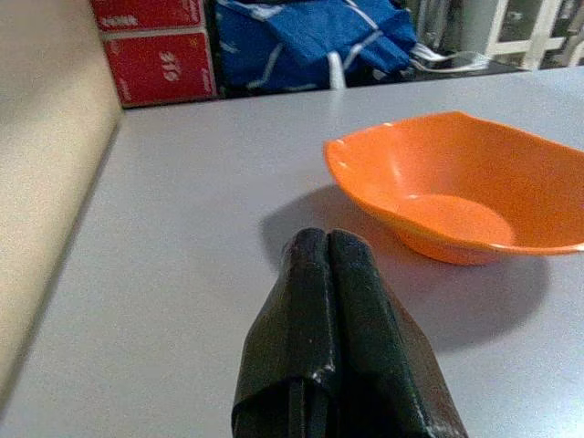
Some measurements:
what is distance of the spot at pixel [214, 44] to the camera
Give it in centimetres. Number only.
Answer:
62.6
How far from the camera would you say the bowl at [465, 187] is (centimetres)? Number only.
Answer:
31.4
Depth estimate for the spot at pixel [453, 333], please. Give it in centimetres. Number only.
Answer:
20.8
Guess how far the spot at pixel [539, 399] is from the lens. Give it in centimetres. Number only.
Answer:
17.6
Is the spot at pixel [14, 235] less than 34 centimetres out from the lens?
Answer:
yes
how far the spot at pixel [14, 235] from the bowl at [465, 187]
Give it in centimetres. Number only.
Answer:
33.7
depth from camera for the spot at pixel [477, 392]
Give it in centimetres. Number only.
Answer:
17.9
depth from camera for the spot at pixel [455, 284]
Give it in centimetres. Number only.
Answer:
24.0
